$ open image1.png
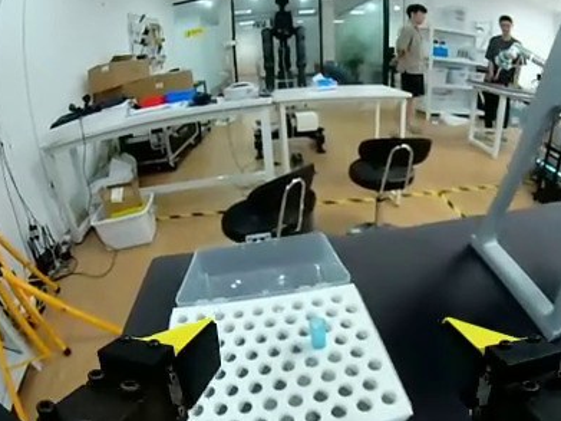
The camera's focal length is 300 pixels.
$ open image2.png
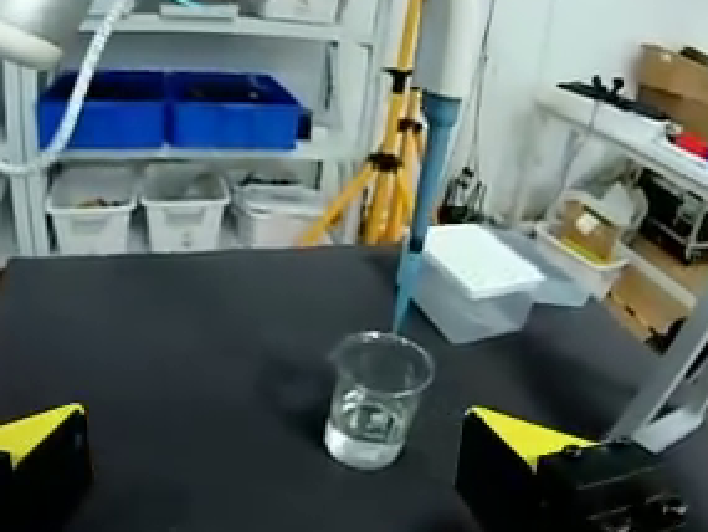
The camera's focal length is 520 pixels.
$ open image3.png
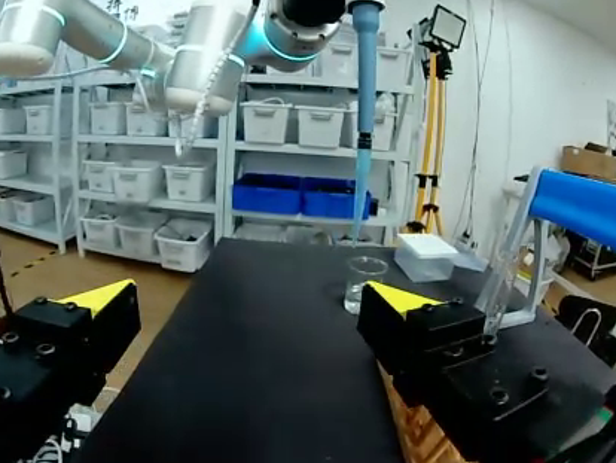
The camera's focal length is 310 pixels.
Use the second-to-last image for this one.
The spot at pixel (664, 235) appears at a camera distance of 2.99 m.
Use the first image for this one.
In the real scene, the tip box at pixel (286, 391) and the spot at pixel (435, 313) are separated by 0.17 m, point to point.
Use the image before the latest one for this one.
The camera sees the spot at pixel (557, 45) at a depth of 2.56 m.
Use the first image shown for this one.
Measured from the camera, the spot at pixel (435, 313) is 0.24 m away.
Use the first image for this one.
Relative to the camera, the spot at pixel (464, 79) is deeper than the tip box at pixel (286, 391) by 3.66 m.
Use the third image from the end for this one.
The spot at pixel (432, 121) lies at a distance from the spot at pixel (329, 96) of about 3.10 m.
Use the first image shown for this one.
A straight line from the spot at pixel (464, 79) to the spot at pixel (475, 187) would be 2.85 m long.
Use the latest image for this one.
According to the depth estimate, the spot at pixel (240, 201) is 1.90 m from the camera.
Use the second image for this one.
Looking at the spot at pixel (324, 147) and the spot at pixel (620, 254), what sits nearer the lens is the spot at pixel (324, 147).
